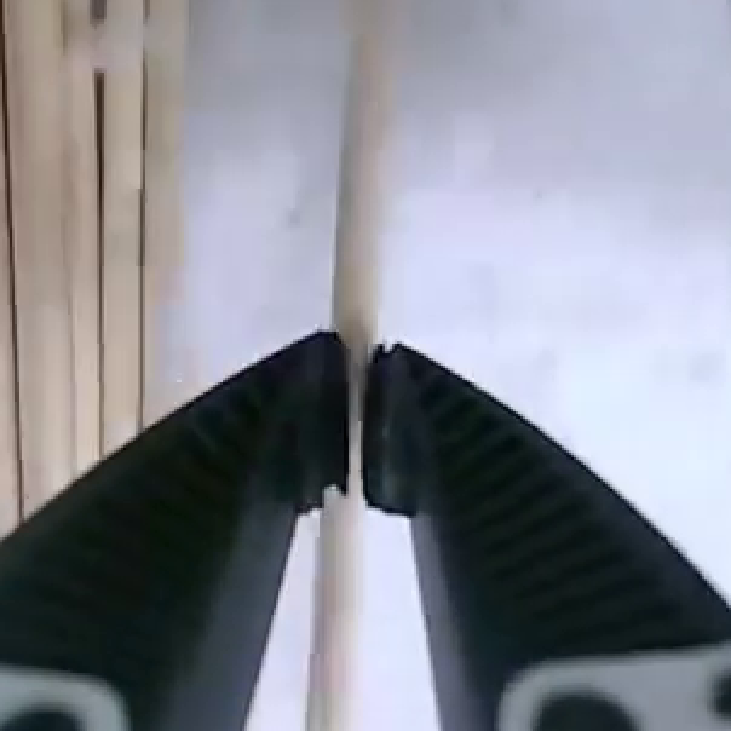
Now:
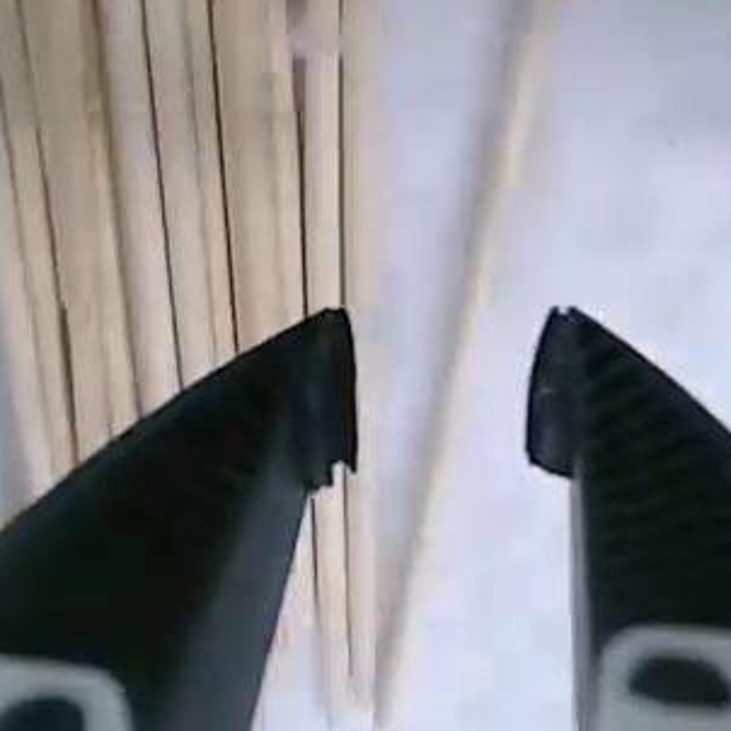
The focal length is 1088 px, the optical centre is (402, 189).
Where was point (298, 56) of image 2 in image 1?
[98, 73]
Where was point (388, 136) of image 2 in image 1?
[214, 173]
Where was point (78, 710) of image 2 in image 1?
on the gripper
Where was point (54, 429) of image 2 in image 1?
out of view
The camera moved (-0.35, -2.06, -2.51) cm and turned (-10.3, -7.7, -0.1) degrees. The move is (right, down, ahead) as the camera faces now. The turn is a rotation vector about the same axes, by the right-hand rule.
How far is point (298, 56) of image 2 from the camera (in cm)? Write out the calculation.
Match in image 1: (98, 73)
Lens distortion: small
Corrected for the turn = (98, 73) rotated by (10.3, 7.7, 0.1) degrees = (244, -125)
Disparity in y = -125 − 56 = -181 px
Pixels from centre = -125 − 189 = -314 px
Depth = (focal length × move down − pixels from centre × move ahead) / disparity = (1088 × (-2.06) − (-314) × (-2.51)) / (-181) = (-2241.28 − 788.14) / (-181) = -3029.42 / (-181) = 16.7 cm
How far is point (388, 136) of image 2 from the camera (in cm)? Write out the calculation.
Match in image 1: (214, 173)
Lens distortion: small
Corrected for the turn = (214, 173) rotated by (10.3, 7.7, 0.1) degrees = (360, -24)
Disparity in y = -24 − 136 = -160 px
Pixels from centre = -24 − 189 = -213 px
Depth = (focal length × move down − pixels from centre × move ahead) / disparity = (1088 × (-2.06) − (-213) × (-2.51)) / (-160) = (-2241.28 − 534.63) / (-160) = -2775.91 / (-160) = 17.3 cm
